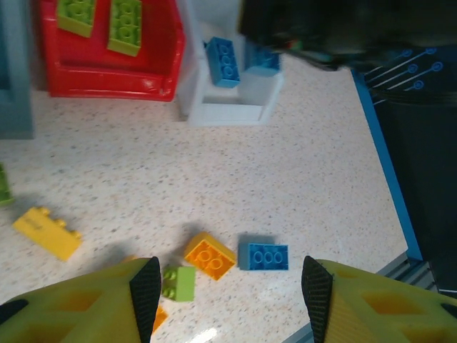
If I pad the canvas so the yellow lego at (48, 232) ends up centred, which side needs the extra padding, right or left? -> left
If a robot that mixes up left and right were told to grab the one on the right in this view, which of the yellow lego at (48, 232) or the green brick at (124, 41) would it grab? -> the yellow lego
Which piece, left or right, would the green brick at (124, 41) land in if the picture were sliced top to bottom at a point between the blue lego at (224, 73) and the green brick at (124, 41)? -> left
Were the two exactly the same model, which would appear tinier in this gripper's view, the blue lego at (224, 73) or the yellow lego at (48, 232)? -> the blue lego
